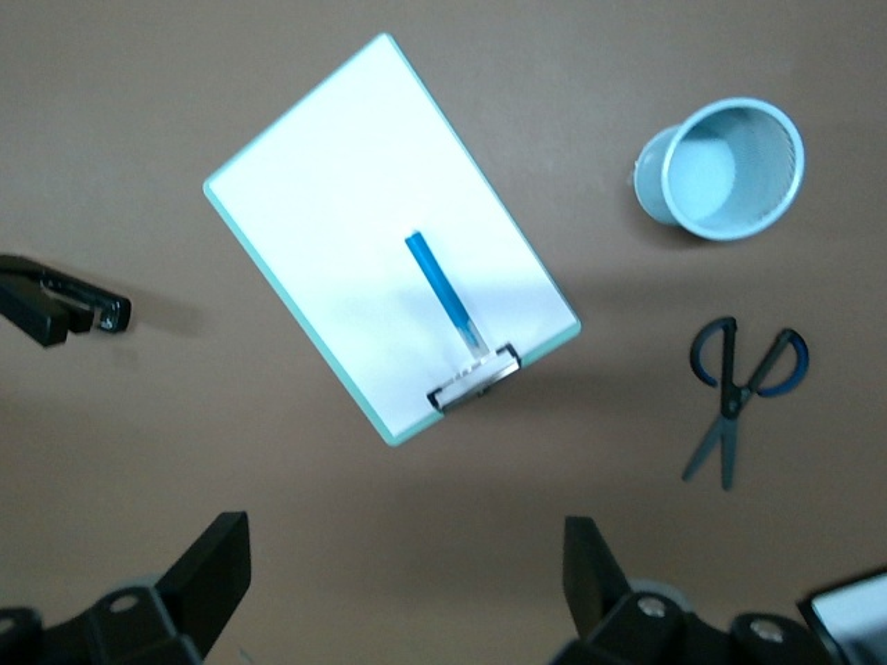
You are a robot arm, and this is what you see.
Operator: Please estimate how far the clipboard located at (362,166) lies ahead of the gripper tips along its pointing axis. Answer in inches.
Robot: around 13.3 inches
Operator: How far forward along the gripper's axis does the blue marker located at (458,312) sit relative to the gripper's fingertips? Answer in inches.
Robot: around 12.8 inches
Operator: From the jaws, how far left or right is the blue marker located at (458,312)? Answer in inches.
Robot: 0.9 inches right
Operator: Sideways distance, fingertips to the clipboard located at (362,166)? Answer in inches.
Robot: 2.4 inches left
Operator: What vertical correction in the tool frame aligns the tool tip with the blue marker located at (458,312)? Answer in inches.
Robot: 1.7 inches up
